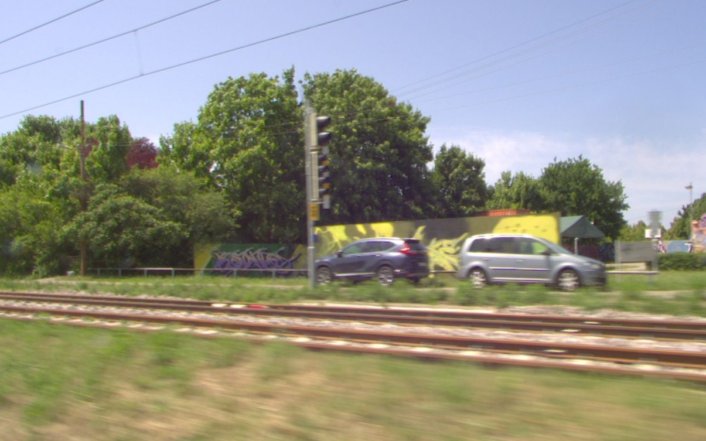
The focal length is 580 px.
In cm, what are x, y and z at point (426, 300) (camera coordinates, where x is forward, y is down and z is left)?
(1219, 164, -159)

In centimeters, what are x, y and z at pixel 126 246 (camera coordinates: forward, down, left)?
(3482, 149, 1328)

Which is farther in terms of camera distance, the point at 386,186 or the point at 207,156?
the point at 386,186

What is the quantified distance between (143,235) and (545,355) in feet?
98.0

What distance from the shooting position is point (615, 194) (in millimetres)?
70129

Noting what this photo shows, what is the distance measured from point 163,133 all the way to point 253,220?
9674mm

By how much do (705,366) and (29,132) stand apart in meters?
56.8

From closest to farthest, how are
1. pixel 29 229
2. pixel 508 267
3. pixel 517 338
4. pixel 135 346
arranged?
pixel 135 346, pixel 517 338, pixel 508 267, pixel 29 229

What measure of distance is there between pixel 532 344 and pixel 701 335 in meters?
3.05

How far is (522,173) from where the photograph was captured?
68.1 metres

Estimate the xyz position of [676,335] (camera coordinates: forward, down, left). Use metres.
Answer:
(6.98, 1.40, -4.10)

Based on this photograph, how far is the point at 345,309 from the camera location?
11.9 m

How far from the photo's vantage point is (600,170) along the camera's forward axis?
69685 mm

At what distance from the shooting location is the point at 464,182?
51742 mm

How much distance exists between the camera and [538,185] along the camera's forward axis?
68.9 meters

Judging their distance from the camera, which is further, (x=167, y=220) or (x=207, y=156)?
(x=207, y=156)

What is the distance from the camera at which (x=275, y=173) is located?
4210 cm

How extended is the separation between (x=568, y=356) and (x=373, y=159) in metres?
35.1

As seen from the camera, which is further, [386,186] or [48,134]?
[48,134]

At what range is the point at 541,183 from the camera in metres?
73.3

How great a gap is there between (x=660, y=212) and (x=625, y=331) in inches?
476

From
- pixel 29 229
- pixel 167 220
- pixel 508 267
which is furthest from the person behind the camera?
pixel 29 229

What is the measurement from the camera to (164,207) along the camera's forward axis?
36.7 meters
